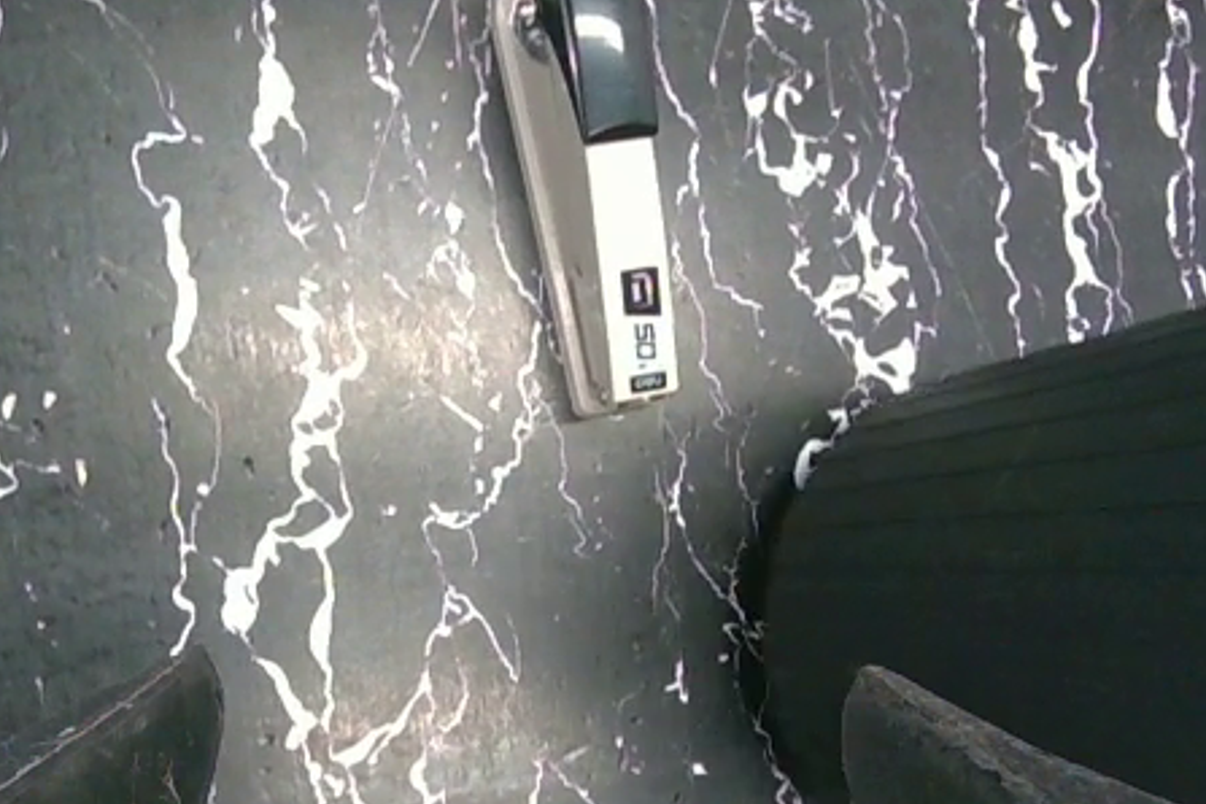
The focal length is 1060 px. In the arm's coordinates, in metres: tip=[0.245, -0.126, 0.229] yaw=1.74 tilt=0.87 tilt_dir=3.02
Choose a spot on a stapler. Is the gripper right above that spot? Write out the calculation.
Stapler: at (573, 44)
Where the gripper would land: (333, 568)
Error right in the image ≈ 0.064 m
Error up in the image ≈ 0.159 m
Image right, in the arm's axes = (cos(yaw), sin(yaw)) = (cos(1.74), sin(1.74)) = (-0.168, 0.986)
Image up, in the arm's axes = (-sin(yaw), cos(yaw)) = (-0.986, -0.168)
Move = error right × image right + error up × image up = 0.064 × (-0.168, 0.986) + 0.159 × (-0.986, -0.168) = (-0.168, 0.036) m
New position = tip + move = (0.245, -0.126) + (-0.168, 0.036) = (0.077, -0.090) m
Length of the move = √((-0.168)² + 0.036²) = 0.172 m
Lined up (within 0.02 m)? 0.172 ≥ 0.02, so no
